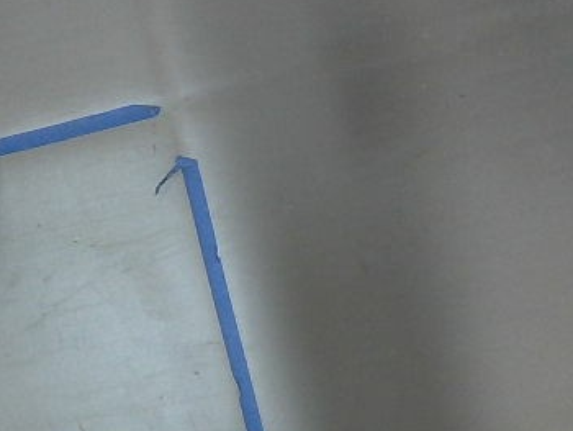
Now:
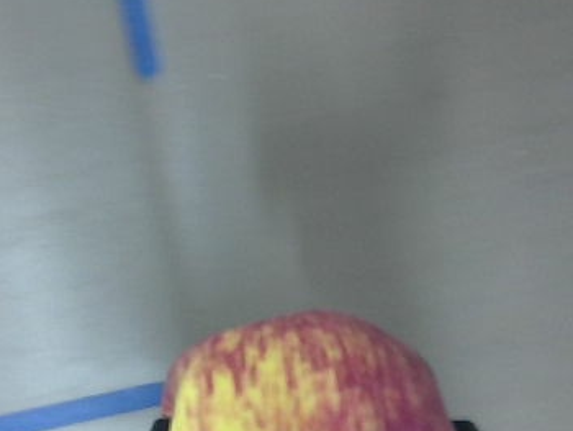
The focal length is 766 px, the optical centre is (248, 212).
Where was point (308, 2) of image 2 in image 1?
out of view
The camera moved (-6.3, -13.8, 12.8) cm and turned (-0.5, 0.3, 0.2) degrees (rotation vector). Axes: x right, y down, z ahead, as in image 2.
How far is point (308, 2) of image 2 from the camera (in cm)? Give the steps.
In image 1: out of view, so can't triangulate
Depth by eye ≈ 27.7 cm
